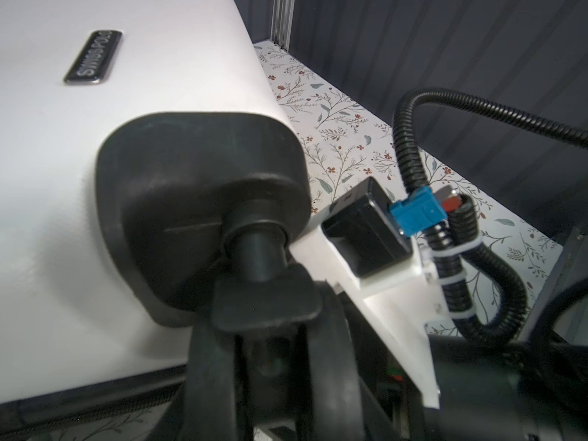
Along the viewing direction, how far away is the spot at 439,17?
about 16.9 in
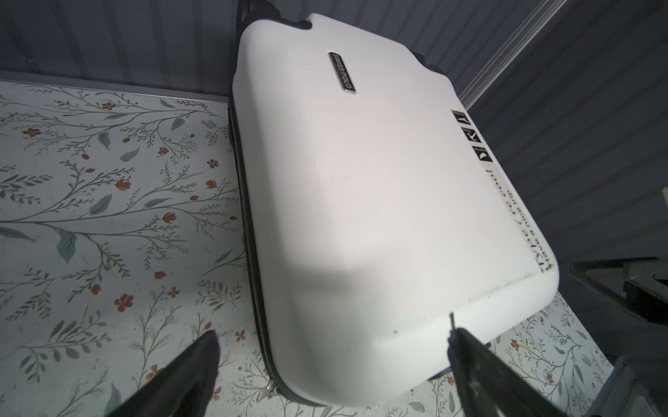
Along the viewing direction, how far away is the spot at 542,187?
about 24.8 in
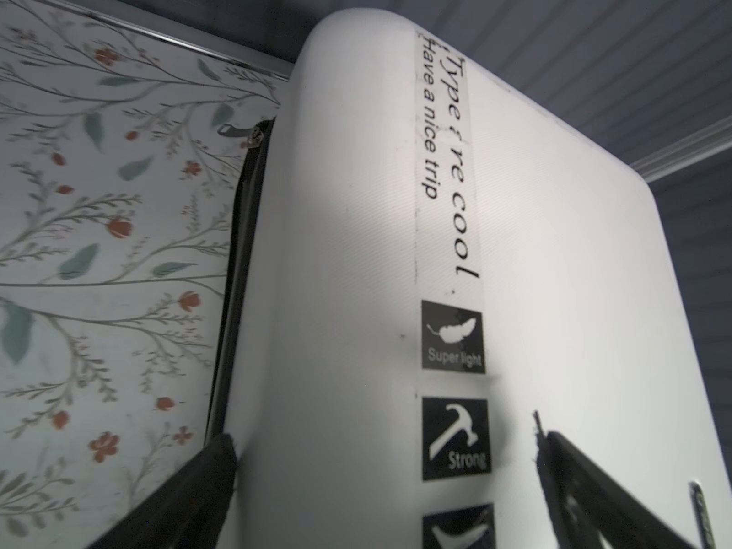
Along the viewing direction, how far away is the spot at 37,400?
about 8.6 in
